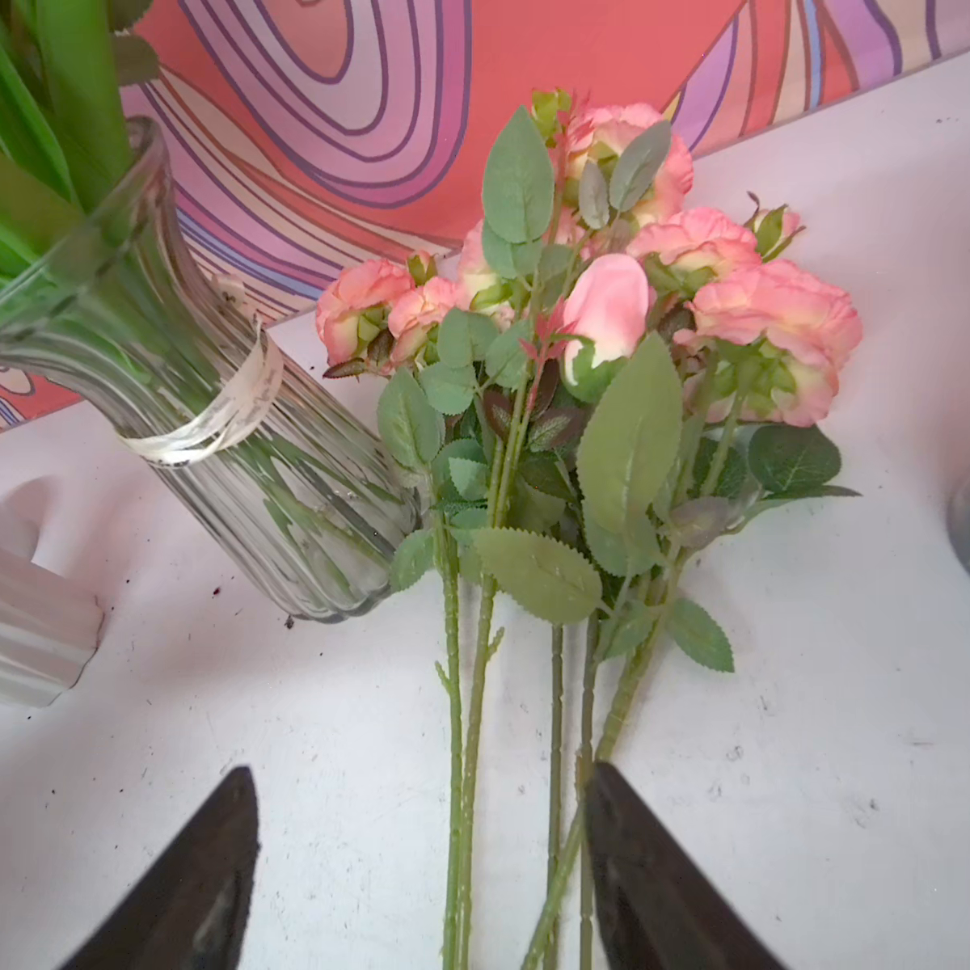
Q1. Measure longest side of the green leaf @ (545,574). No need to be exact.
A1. 57 millimetres

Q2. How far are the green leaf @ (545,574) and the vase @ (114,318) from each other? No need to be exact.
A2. 178 millimetres

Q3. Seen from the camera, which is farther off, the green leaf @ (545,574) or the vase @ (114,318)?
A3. the green leaf

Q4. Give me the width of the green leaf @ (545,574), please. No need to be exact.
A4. 29 millimetres

